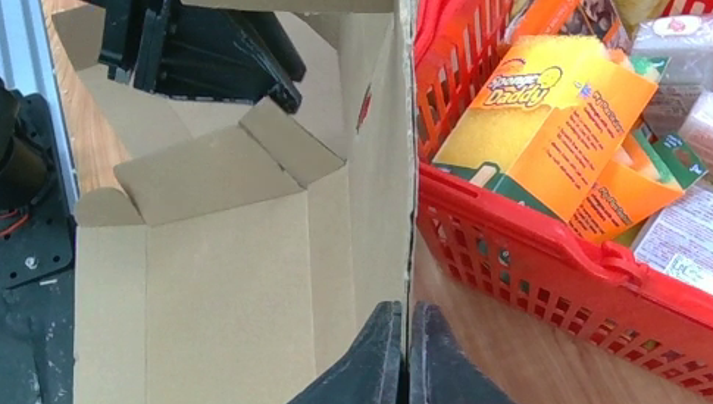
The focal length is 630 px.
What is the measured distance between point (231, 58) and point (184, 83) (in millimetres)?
30

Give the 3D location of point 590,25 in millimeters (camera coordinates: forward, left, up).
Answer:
(468, -175, 132)

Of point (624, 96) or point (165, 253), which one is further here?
point (165, 253)

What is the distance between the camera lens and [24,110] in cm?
65.4

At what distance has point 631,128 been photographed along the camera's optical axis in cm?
41.0

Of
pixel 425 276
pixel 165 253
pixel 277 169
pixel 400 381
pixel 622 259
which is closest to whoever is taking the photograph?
pixel 400 381

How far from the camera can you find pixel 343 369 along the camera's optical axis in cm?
10.0

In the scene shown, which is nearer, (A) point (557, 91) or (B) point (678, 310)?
(B) point (678, 310)

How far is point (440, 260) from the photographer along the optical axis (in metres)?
0.48

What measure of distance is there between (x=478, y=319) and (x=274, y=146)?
23.4cm

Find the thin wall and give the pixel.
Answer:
(384, 144)

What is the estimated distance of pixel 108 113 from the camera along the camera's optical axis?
634mm

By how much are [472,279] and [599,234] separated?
0.11m

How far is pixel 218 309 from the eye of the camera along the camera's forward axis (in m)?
0.43

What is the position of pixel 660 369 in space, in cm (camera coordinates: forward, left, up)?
(44.0, -22.4, -12.3)

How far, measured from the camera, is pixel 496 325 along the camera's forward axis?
51.0 cm

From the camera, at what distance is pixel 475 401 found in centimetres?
8.5

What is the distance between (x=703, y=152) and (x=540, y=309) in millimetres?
171
